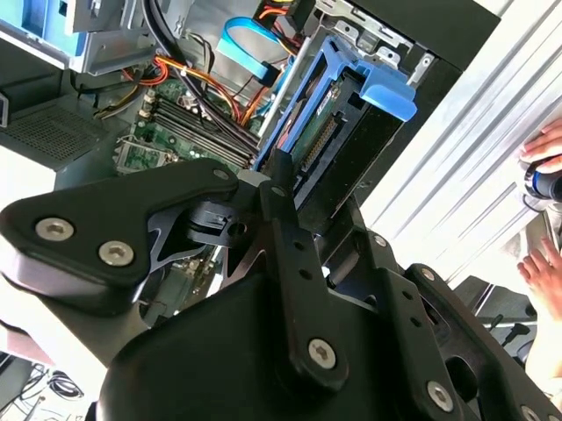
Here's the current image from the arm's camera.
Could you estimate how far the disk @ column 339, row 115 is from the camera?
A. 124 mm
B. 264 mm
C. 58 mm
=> A. 124 mm
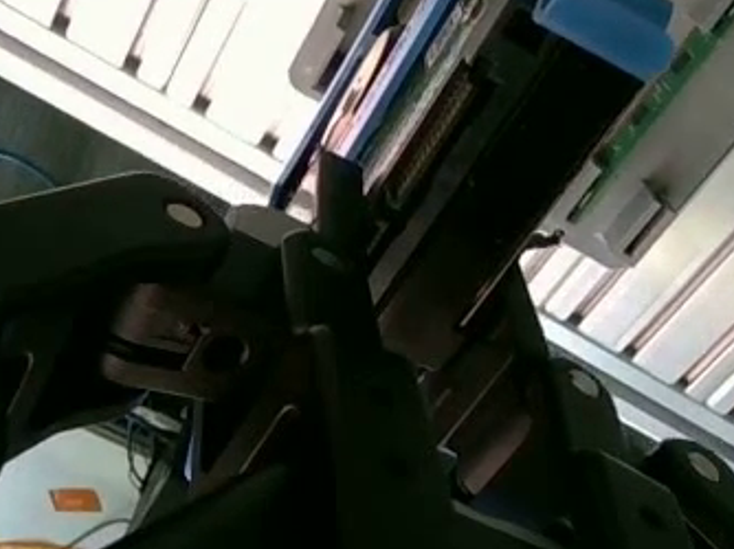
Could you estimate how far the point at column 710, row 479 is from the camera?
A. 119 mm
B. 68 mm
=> A. 119 mm
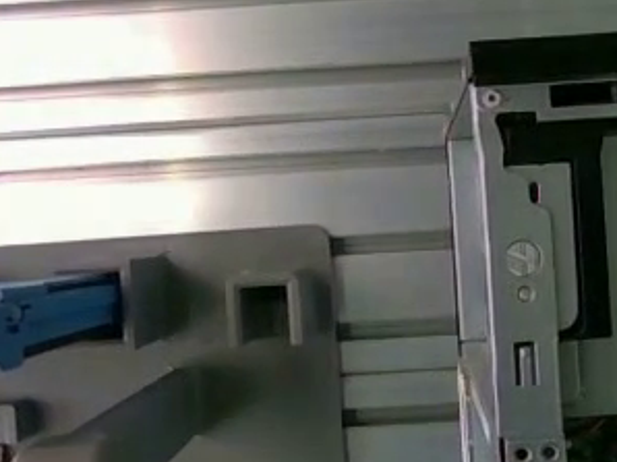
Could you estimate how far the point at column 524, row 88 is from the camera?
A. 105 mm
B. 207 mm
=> B. 207 mm
